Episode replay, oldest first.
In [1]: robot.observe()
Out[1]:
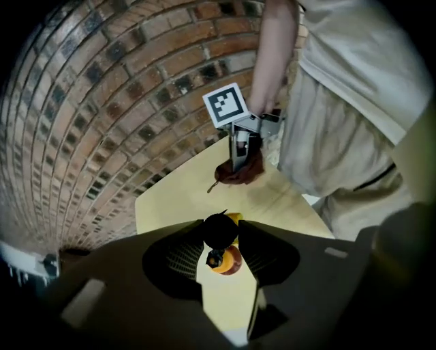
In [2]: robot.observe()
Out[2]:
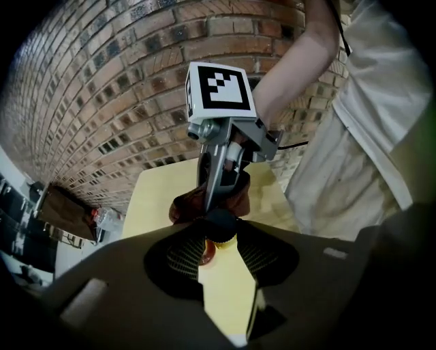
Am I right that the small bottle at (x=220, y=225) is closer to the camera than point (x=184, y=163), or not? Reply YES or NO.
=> YES
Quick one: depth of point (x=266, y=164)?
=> Close to 0.385 m.
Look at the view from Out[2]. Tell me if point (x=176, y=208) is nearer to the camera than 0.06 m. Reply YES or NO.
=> NO
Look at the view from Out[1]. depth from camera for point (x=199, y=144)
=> It's about 0.412 m away.
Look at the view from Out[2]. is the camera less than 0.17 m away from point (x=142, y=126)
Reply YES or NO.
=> NO
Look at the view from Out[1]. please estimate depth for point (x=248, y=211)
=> It's 0.274 m away.
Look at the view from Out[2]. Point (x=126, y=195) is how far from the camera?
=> The camera is 0.671 m from point (x=126, y=195).
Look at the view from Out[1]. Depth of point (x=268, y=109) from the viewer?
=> About 0.188 m from the camera.
